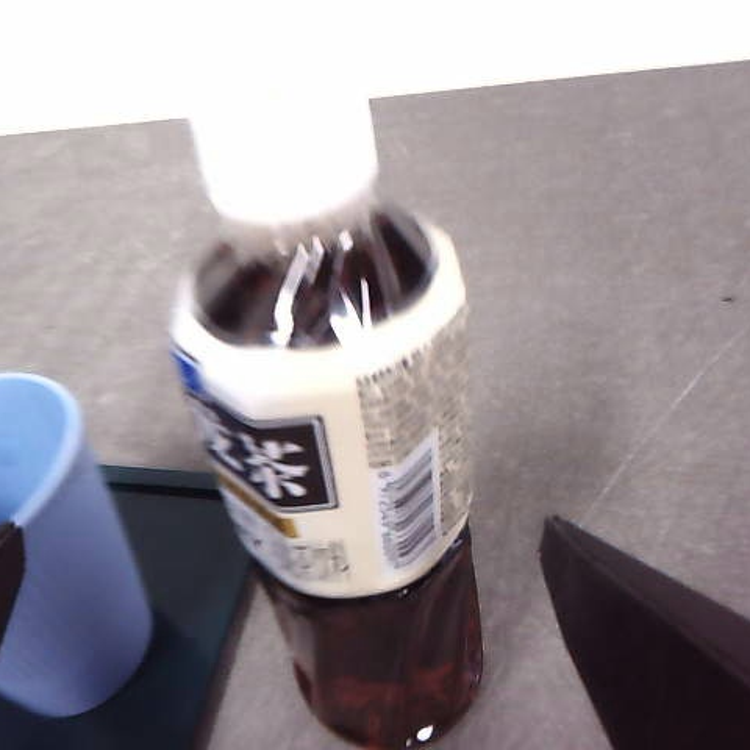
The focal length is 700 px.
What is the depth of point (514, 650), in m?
0.25
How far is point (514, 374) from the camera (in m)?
0.34
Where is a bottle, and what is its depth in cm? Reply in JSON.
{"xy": [319, 321], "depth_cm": 12.2}
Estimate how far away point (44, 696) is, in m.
0.24
